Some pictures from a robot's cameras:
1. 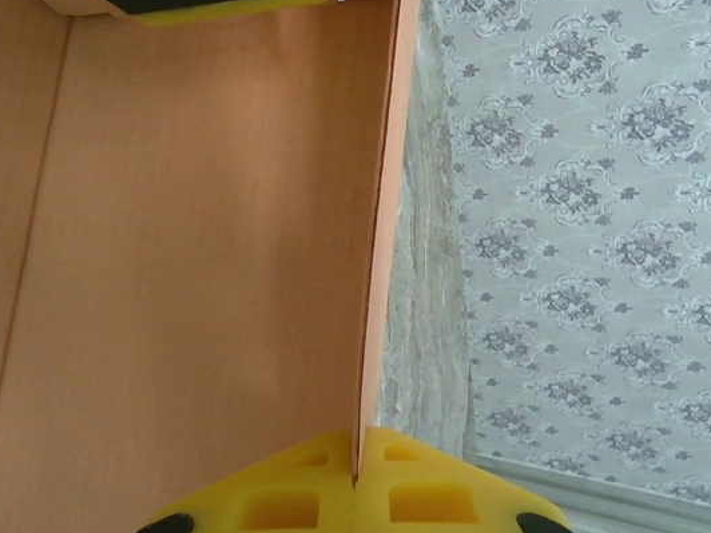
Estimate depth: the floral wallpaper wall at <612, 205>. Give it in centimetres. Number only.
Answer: 46.2
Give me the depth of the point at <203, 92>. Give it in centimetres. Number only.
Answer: 13.8
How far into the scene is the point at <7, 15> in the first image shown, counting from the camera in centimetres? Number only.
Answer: 13.2
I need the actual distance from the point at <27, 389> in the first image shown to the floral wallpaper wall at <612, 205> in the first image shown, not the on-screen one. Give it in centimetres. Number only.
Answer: 46.0
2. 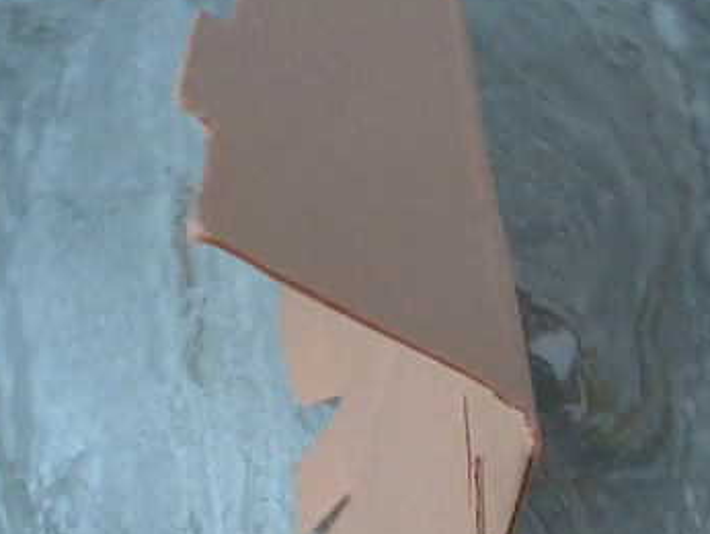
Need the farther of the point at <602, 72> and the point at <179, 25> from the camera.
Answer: point at <179, 25>
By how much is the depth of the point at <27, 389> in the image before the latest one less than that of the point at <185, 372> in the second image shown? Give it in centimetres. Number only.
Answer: 24.5
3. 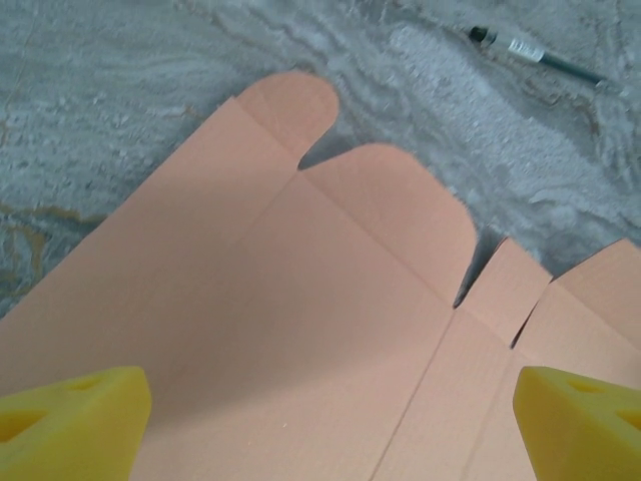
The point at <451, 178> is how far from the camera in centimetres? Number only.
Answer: 21.2
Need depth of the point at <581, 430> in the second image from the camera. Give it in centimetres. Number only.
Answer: 30.2
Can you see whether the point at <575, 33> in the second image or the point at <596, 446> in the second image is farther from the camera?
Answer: point at <575, 33> in the second image
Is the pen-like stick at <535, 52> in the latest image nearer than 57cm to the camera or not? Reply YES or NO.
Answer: YES
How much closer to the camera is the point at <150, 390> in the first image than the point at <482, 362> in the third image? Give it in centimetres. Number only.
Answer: 5.7
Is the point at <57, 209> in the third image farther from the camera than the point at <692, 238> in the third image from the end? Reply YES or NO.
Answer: NO
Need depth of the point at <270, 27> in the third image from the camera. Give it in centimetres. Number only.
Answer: 19.2
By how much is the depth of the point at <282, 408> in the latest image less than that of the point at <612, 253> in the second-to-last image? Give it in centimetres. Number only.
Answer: 17.9
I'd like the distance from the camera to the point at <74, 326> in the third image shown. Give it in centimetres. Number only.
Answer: 13.5
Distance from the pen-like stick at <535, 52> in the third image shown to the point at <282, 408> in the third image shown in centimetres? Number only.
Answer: 26.8
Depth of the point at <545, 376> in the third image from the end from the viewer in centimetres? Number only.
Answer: 57.5
